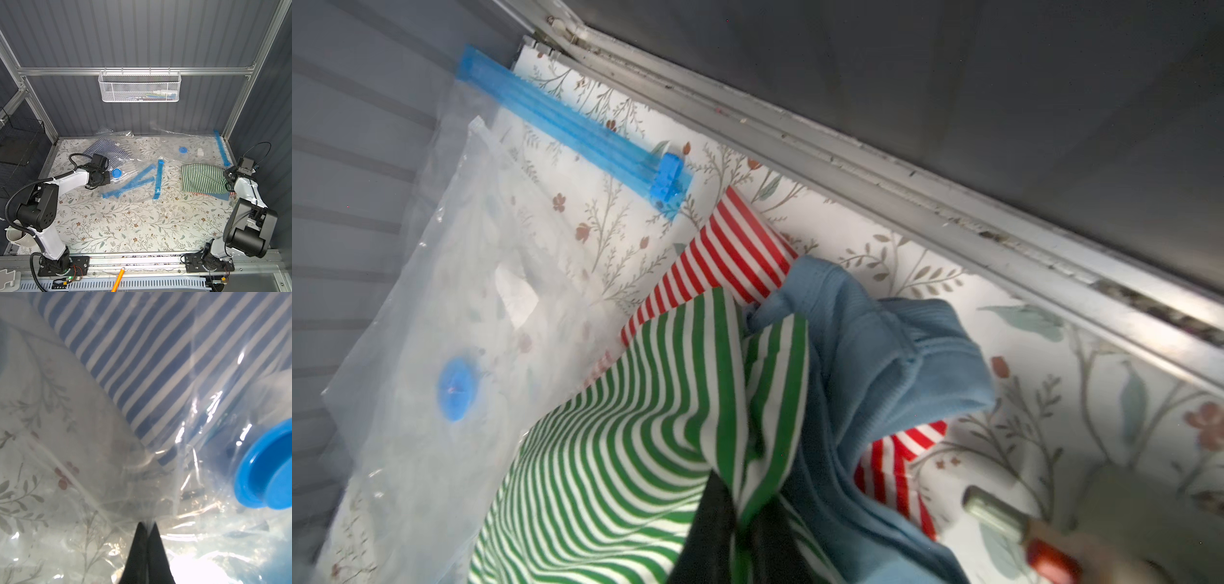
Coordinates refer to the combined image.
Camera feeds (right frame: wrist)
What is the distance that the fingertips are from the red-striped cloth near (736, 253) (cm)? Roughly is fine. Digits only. 11
